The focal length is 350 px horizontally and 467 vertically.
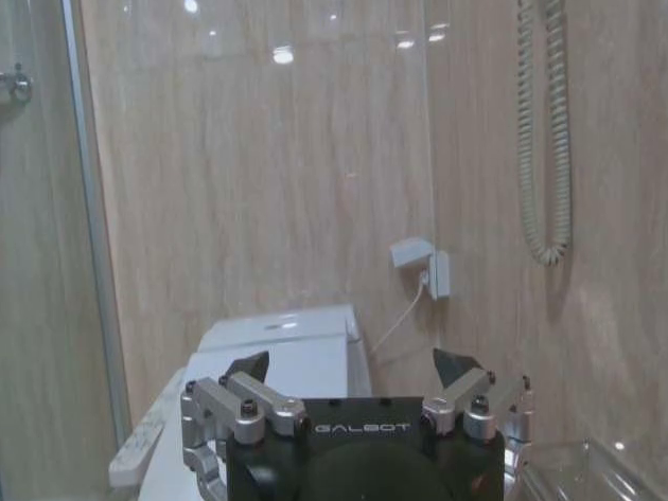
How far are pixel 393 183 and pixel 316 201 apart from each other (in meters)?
0.227

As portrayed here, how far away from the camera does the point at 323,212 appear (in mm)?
1004

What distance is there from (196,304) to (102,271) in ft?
0.926

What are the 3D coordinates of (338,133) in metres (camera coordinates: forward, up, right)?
(0.985, 0.251, 0.015)

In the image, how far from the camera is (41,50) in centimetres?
93.0

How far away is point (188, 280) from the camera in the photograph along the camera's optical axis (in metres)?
1.025

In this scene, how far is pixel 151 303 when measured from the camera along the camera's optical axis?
1.034 metres

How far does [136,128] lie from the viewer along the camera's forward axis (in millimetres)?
1002

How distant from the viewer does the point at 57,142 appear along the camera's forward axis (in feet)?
3.098

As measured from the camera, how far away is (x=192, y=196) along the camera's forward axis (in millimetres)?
1010

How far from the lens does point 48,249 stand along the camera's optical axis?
948 mm

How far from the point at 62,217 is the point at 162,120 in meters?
0.339

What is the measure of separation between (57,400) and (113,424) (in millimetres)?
155

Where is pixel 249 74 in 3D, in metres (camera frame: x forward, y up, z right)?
(0.982, 0.375, -0.238)

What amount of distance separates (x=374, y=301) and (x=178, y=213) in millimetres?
609

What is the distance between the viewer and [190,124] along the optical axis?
99.7 cm

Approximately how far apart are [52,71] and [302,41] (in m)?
0.679

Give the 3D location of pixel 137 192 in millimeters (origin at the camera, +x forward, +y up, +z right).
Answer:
(1014, 128, -575)
